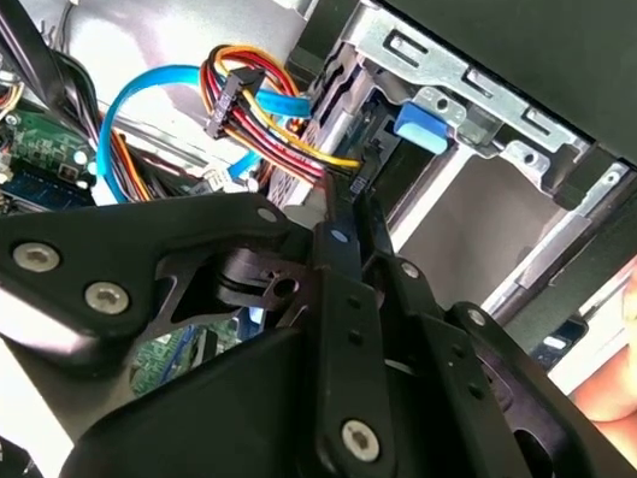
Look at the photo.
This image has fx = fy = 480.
* **the spot at pixel x=528, y=201 distance from viewpoint (millimetres):** 203
* **camera depth of the spot at pixel x=292, y=1 (millimetres):** 118
* **camera range to the spot at pixel x=322, y=311 (millimetres):** 86
* **sensor-to-spot at pixel x=247, y=224 distance (millimetres):** 103
* **viewer distance to the spot at pixel x=77, y=318 (millimetres):** 65
